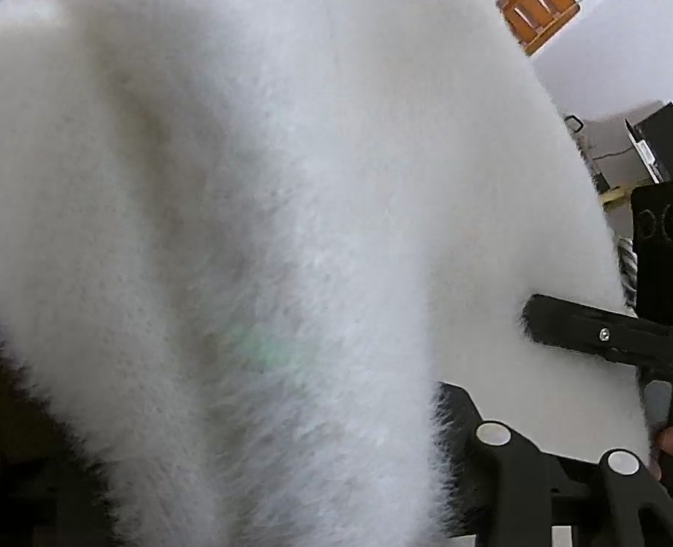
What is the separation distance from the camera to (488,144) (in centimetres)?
14.1

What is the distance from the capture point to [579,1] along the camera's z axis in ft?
5.193

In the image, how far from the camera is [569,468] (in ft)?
0.268

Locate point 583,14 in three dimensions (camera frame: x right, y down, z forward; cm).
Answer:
(121.1, -118.4, 168.2)

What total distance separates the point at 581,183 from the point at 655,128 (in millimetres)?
1906

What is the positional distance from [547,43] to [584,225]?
2.242m

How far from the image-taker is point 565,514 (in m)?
0.073

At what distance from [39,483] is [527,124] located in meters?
0.179

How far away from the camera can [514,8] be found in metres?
1.509

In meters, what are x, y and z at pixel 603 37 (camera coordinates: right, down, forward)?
(1.282, -1.056, 1.660)

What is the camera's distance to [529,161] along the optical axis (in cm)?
14.8

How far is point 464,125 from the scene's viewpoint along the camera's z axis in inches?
5.43

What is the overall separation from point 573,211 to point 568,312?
0.040 meters

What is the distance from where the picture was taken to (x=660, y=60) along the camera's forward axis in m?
1.475

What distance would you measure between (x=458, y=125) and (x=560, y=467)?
0.104 m

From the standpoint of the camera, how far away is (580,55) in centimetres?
175.9

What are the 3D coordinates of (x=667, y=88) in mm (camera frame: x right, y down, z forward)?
(1465, -751, 1477)

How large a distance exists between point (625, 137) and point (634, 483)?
6.722 feet
